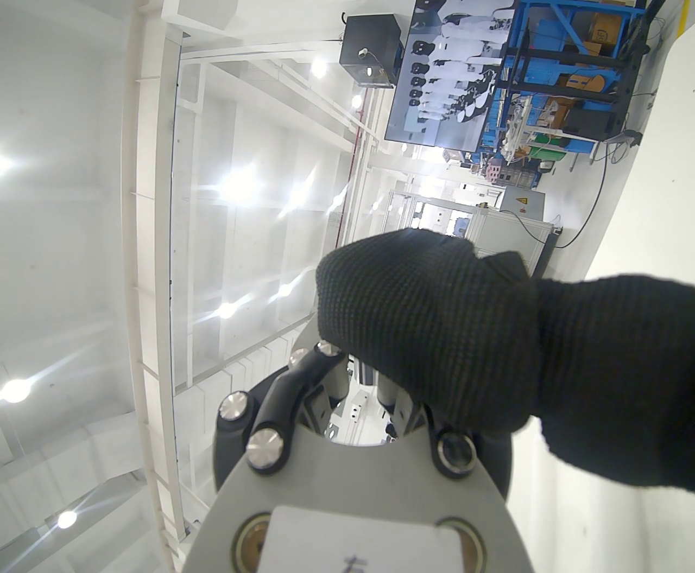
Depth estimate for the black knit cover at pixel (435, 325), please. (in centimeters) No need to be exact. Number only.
6

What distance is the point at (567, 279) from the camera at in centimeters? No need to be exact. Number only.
238

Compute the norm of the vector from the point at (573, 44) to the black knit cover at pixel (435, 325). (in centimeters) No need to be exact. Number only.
320

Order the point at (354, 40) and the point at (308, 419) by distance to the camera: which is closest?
point at (308, 419)

